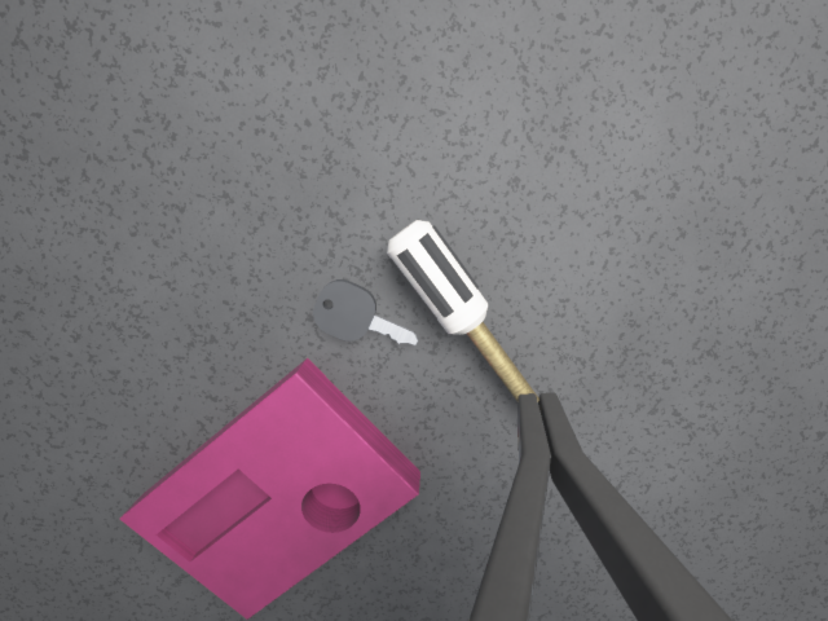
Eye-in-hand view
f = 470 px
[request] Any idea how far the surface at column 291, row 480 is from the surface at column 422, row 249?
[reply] 11 centimeters
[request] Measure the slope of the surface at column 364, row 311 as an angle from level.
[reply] 0 deg
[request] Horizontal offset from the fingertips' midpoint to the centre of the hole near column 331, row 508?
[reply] 10 centimeters
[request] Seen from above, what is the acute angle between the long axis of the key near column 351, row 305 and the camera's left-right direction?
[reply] 24 deg
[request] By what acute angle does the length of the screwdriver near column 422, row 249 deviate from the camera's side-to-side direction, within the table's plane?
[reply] 53 deg
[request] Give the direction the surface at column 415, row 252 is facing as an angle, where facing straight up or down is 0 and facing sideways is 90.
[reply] 8 deg
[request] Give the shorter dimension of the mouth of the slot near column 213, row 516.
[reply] 2 centimeters
